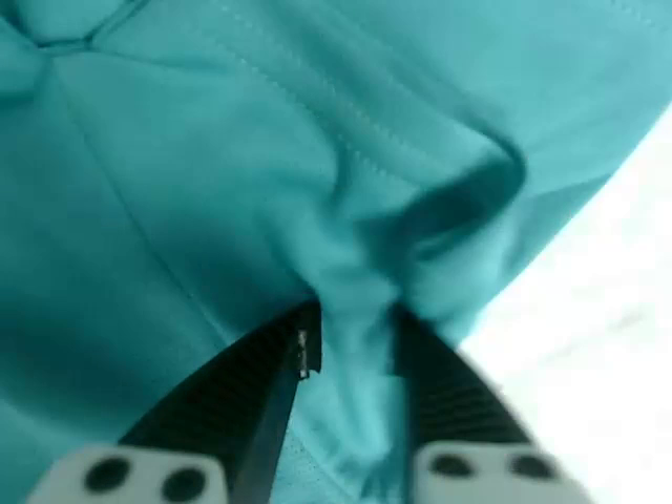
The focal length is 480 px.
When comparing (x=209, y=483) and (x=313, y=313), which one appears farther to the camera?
(x=313, y=313)

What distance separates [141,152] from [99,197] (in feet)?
0.06

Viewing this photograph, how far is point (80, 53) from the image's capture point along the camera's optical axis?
4.43 inches

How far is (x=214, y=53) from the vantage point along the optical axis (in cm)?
11.3

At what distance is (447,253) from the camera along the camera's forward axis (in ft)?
0.41

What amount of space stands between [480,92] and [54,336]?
131 mm

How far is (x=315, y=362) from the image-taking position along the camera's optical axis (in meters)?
0.13

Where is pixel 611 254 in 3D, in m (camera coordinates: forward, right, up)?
(0.133, 0.078, -0.003)

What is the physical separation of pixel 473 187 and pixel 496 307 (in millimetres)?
38

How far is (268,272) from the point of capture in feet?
0.43

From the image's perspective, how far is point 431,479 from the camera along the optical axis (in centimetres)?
7.3

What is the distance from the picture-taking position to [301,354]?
123 mm

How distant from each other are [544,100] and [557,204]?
2.7 centimetres

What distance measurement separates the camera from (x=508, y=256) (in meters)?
0.13

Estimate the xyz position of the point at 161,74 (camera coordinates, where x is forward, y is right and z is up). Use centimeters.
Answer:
(11.5, -4.1, 4.1)

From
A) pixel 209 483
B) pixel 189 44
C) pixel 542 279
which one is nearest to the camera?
pixel 209 483

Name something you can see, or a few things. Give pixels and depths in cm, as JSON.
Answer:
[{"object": "teal shirt", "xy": [211, 158], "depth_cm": 12.2}]

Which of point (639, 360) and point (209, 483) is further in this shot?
point (639, 360)
